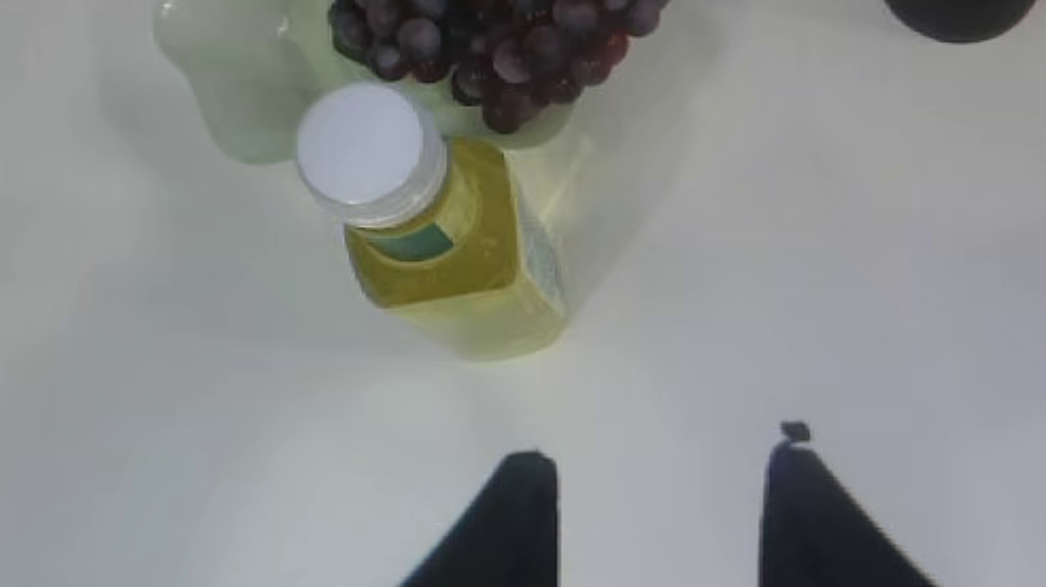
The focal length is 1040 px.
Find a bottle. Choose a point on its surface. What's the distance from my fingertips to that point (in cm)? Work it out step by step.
Where the fingertips would meet: pixel (663, 558), depth: about 12.0 cm
Bottle: pixel (451, 252), depth: about 35.2 cm
Ahead = object depth - fingertip depth = 35.2 - 12.0 = 23.2 cm
Right of the fingertips: about -6.6 cm
Down from the fingertips: about -3.5 cm
Straight-line distance = sqrt(ahead^2 + right^2 + down^2) = sqrt(23.2^2 + (-6.6)^2 + (-3.5)^2) = 24.4 cm
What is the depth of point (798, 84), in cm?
51.4
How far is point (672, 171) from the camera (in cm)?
50.6
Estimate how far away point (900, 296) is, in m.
0.479
